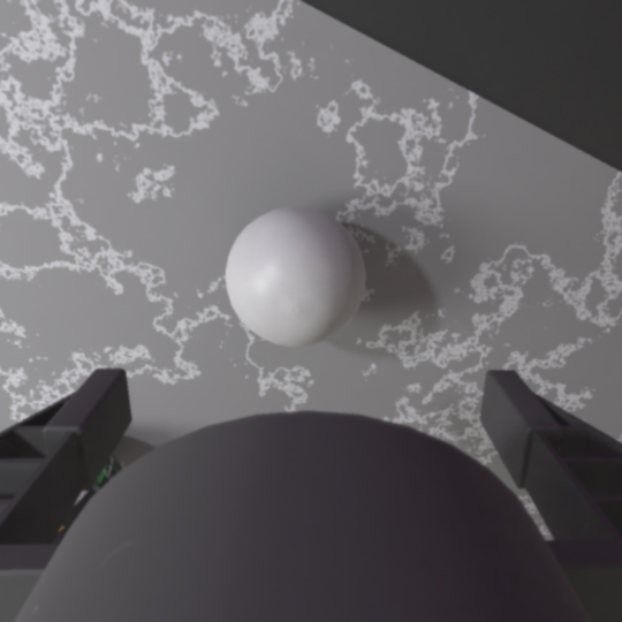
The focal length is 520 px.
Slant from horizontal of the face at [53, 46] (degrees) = 0
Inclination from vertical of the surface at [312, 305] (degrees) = 78
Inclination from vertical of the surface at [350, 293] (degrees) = 41
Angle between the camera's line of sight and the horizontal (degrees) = 62
